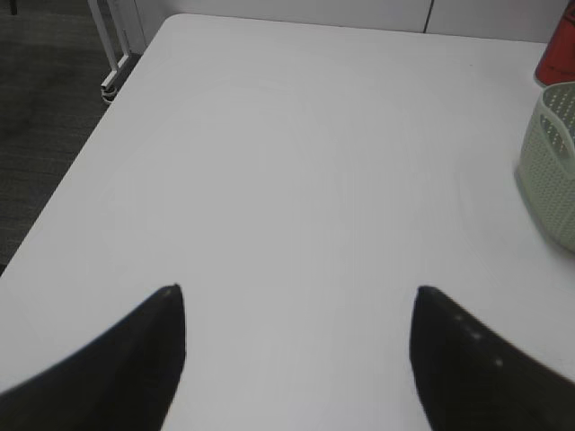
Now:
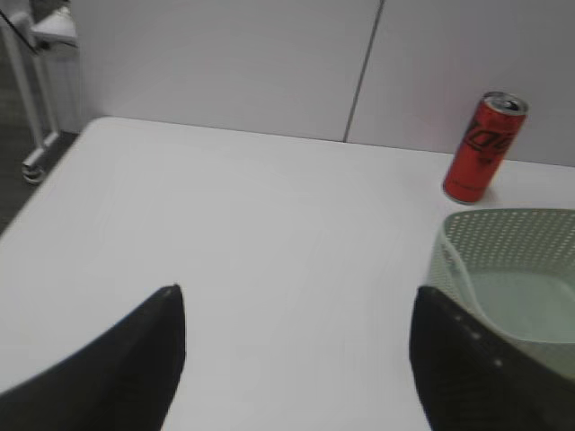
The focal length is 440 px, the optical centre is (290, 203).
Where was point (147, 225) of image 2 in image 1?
[229, 111]
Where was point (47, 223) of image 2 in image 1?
[137, 108]
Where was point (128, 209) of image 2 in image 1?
[209, 97]
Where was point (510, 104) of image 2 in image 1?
out of view
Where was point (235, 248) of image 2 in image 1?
[314, 132]
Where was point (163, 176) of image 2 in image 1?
[240, 67]
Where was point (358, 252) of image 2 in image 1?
[441, 138]
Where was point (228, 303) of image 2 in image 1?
[310, 180]
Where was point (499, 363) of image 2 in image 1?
on the gripper
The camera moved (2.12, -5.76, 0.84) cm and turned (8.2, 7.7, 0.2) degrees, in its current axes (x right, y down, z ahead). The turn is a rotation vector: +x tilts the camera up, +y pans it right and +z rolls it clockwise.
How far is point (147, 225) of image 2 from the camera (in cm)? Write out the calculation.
Same point in image 1: (229, 111)
Lens distortion: small
Corrected for the turn = (229, 111) rotated by (-8.2, -7.7, -0.2) degrees = (169, 174)
Parallax in y = 174 - 225 = -51 px
Pixels from centre = 174 - 203 = -29 px
Depth = (focal length * move down - pixels from centre * move ahead) / parallax = (440 * (-5.76) - (-29) * 0.84) / (-51) = (-2534.4 - (-24.36)) / (-51) = -2510.04 / (-51) = 49.2 cm
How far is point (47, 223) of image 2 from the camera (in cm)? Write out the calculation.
Same point in image 1: (137, 108)
Lens distortion: small
Corrected for the turn = (137, 108) rotated by (-8.2, -7.7, -0.2) degrees = (71, 170)
Parallax in y = 170 - 223 = -53 px
Pixels from centre = 170 - 203 = -33 px
Depth = (focal length * move down - pixels from centre * move ahead) / parallax = (440 * (-5.76) - (-33) * 0.84) / (-53) = (-2534.4 - (-27.72)) / (-53) = -2506.68 / (-53) = 47.3 cm
